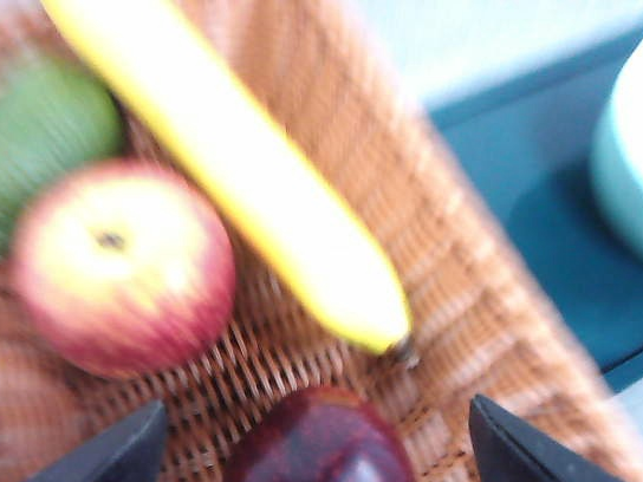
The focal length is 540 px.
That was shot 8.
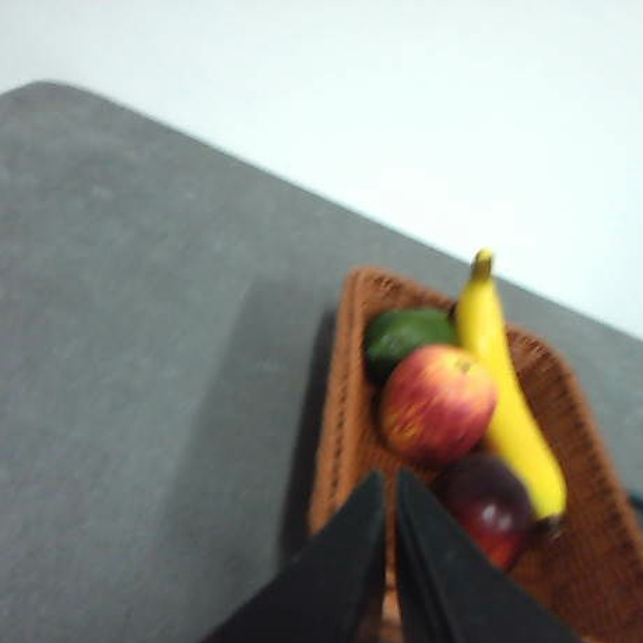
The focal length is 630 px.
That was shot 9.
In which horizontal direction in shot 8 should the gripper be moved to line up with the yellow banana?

Left

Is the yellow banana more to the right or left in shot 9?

Right

